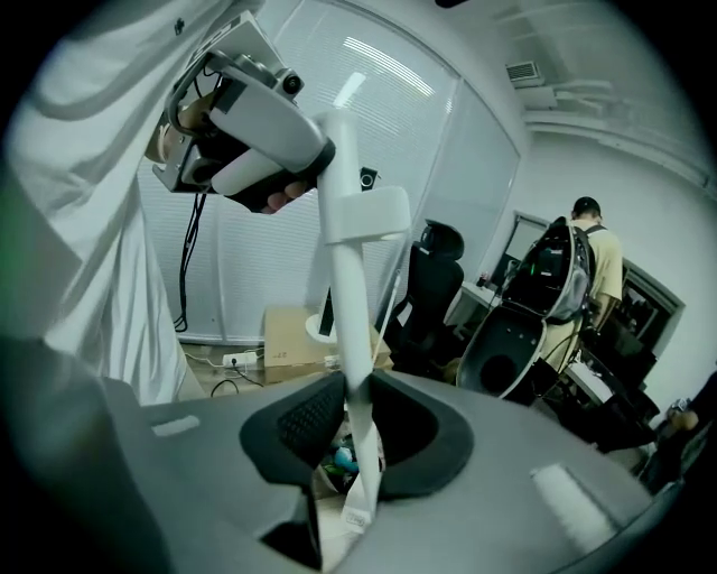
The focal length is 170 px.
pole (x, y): (350, 280)
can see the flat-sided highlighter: No
